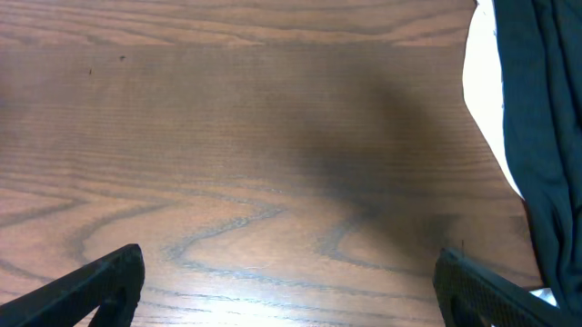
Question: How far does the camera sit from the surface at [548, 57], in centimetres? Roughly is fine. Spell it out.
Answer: Twenty-eight centimetres

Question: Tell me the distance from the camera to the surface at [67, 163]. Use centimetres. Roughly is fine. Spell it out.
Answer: Thirty centimetres

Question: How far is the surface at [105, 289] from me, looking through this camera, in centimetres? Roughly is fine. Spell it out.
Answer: Eight centimetres

